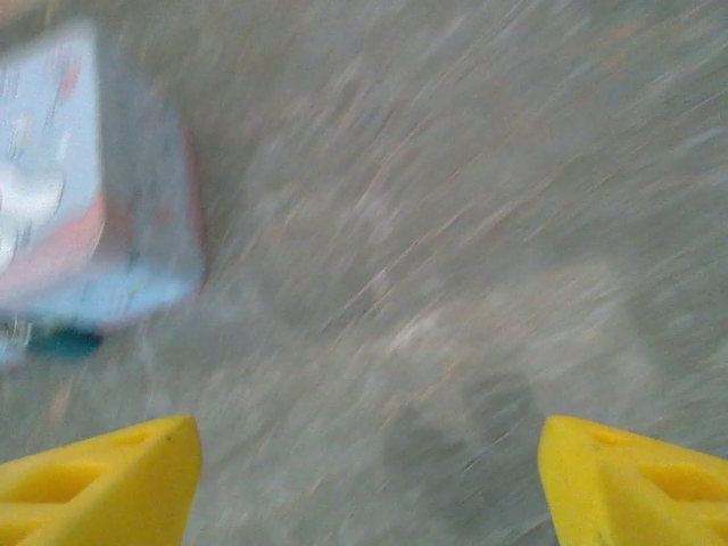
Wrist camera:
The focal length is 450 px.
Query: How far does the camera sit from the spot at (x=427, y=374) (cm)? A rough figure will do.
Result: 20 centimetres.
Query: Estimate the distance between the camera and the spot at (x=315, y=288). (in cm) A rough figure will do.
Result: 23 centimetres.
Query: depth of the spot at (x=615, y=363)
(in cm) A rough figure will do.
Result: 18 centimetres.
